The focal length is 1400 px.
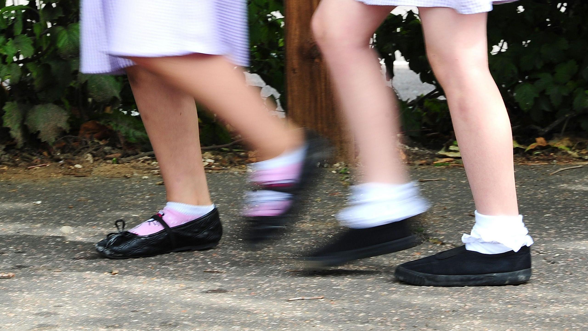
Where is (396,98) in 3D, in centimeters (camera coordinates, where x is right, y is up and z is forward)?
(55, 36, 754)

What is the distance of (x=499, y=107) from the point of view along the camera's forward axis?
11.5ft

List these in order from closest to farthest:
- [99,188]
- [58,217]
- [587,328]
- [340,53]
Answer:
[587,328] < [340,53] < [58,217] < [99,188]

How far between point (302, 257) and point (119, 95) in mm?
3087

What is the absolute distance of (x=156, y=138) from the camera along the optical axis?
14.4 ft

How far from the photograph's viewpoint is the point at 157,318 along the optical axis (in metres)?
3.24

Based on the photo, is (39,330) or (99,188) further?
(99,188)

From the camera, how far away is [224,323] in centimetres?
317

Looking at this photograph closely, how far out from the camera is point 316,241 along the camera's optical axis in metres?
4.64

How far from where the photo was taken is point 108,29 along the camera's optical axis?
3.77 m

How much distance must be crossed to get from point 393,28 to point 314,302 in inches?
177

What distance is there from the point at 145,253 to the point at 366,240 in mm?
940

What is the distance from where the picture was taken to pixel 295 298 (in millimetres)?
3488

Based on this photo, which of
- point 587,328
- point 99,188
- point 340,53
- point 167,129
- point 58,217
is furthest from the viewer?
point 99,188

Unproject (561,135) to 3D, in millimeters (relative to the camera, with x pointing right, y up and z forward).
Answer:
(1477, 164, 7727)

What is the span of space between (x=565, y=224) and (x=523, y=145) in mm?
2934

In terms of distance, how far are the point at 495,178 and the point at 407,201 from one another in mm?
338

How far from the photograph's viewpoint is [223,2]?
375 centimetres

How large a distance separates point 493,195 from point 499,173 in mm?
60

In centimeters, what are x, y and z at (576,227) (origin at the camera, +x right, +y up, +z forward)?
(96, -21, 476)

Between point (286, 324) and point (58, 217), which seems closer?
point (286, 324)

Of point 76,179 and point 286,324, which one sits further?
point 76,179

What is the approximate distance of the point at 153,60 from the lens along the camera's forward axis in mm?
3619
